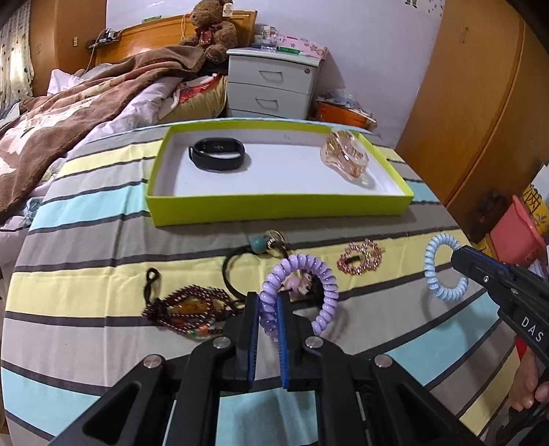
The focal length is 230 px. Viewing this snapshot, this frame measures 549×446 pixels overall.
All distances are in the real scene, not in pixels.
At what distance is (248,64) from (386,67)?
2.747ft

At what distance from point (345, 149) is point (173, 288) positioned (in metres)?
0.242

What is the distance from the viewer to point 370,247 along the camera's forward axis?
0.190 m

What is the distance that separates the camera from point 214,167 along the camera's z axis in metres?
0.235

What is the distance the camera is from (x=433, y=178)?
2.546 ft

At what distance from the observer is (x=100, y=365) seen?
0.307 feet

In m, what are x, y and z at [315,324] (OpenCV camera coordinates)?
(0.024, 0.058, 0.120)

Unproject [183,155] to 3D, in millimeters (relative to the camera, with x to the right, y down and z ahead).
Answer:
(-112, -86, 256)

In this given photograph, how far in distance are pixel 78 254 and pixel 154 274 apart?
8.6 centimetres

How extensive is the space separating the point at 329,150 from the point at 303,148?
1.69 inches

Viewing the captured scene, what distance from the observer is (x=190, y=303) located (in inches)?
5.28

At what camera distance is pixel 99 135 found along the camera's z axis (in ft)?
1.270

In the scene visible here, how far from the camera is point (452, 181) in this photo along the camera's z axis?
0.623 metres

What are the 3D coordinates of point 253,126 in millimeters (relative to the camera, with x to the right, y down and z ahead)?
(-28, -129, 281)

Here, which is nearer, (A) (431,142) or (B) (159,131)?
(B) (159,131)

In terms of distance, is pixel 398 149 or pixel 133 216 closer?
pixel 133 216

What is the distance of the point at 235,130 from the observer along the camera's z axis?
0.278m

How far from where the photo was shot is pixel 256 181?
0.237m

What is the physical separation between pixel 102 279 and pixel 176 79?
896mm

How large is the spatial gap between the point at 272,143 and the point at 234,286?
0.705 feet

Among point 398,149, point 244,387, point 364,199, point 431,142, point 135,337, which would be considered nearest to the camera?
point 244,387

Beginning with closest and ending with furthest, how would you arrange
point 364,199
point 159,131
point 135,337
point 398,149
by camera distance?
point 135,337 → point 364,199 → point 159,131 → point 398,149
